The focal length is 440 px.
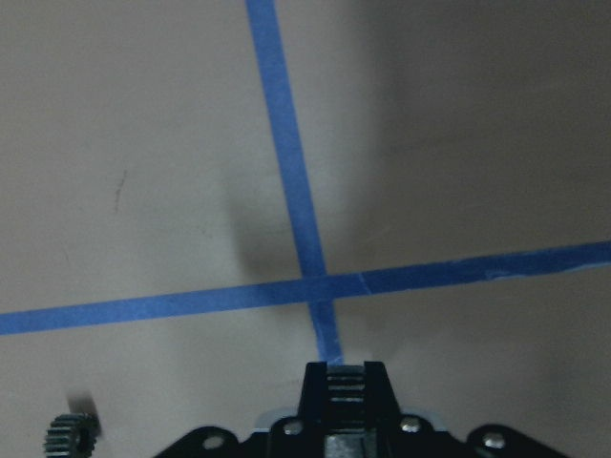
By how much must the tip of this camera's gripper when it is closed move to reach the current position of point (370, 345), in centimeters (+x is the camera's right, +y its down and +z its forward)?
(1.3, -1.0, 2.1)

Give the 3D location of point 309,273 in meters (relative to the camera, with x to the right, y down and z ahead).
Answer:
(0.001, 0.017, 0.177)

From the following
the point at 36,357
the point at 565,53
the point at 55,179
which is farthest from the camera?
the point at 36,357

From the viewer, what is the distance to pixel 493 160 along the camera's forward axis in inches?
6.32

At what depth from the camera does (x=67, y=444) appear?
0.604 ft

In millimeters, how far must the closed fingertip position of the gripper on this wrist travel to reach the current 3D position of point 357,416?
40

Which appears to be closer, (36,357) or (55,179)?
(55,179)

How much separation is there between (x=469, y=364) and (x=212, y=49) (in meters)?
0.16

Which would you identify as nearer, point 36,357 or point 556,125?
point 556,125

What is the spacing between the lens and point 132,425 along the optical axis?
0.20 metres

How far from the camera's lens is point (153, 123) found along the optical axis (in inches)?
6.64

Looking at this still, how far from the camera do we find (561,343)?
0.572ft

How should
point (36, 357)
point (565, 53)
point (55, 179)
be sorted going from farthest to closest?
point (36, 357)
point (55, 179)
point (565, 53)

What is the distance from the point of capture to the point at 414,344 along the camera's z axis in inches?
7.08

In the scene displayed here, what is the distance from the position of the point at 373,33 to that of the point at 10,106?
142 millimetres

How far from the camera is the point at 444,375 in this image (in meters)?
0.18

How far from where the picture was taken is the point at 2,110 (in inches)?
6.79

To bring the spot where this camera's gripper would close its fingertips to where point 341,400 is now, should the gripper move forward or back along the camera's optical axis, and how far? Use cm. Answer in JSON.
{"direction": "back", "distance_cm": 3.0}

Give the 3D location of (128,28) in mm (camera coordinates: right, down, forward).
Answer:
(-66, -74, 161)

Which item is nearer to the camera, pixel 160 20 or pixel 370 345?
pixel 160 20

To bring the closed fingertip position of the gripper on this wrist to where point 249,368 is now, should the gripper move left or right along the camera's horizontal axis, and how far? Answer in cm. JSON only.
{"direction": "left", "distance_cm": 3.7}

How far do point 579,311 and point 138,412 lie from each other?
0.19 m

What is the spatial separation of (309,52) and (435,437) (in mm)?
128

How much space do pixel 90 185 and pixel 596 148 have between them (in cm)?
19.0

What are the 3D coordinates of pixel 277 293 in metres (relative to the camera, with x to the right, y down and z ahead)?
(-0.012, 0.025, 0.180)

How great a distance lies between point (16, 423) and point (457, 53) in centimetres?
24.8

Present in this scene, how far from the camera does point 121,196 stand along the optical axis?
176 mm
